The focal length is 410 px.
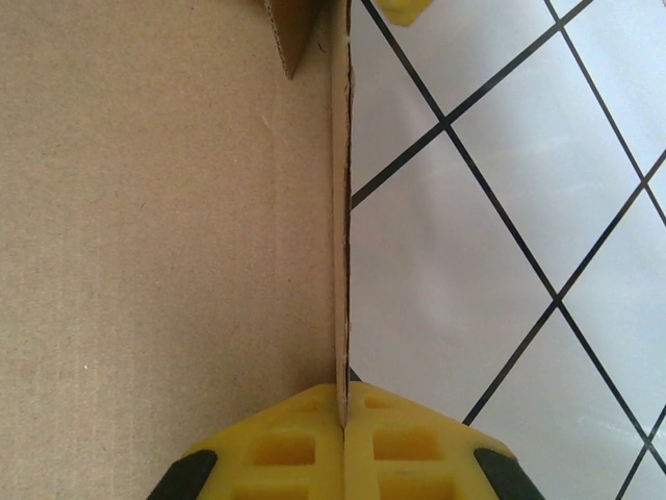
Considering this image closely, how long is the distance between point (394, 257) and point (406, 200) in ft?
0.078

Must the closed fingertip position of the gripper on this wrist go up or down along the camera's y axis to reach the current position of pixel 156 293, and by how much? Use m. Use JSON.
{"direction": "up", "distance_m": 0.023}

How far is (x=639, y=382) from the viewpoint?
0.216 meters

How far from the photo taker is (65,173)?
0.114 meters

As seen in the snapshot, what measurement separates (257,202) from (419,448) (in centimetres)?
8.1

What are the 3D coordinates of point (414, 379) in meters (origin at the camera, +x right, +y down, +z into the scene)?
(0.032, 0.048, 0.159)

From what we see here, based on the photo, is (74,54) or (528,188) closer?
(74,54)

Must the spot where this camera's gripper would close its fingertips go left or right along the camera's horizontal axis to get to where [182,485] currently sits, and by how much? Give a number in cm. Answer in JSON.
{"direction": "left", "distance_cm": 2.3}

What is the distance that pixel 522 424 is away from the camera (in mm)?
180

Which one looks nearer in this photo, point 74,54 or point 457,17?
point 74,54

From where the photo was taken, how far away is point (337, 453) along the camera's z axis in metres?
0.063

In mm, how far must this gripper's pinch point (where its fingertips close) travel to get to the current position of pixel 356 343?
58

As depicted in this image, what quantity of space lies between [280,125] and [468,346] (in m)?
0.115

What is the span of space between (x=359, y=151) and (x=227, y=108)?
53 mm

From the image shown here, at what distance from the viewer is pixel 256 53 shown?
0.419 feet

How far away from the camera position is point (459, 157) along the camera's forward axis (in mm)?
176

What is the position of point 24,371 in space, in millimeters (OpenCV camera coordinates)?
(-82, 31, 108)

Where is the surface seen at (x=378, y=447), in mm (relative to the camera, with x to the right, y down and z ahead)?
(8, 33, 70)

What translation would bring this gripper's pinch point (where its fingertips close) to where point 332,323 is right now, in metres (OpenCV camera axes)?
(-0.002, -0.014, 0.029)

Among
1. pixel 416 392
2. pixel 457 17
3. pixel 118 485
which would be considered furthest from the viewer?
pixel 457 17

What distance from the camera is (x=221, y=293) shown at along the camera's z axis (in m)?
0.120

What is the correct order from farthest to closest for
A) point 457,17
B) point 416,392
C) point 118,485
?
point 457,17
point 416,392
point 118,485

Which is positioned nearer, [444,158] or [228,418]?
[228,418]

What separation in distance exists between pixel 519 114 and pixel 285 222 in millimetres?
136

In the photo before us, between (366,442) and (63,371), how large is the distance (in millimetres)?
90

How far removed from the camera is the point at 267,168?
0.125 meters

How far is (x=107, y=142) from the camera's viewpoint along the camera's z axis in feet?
0.383
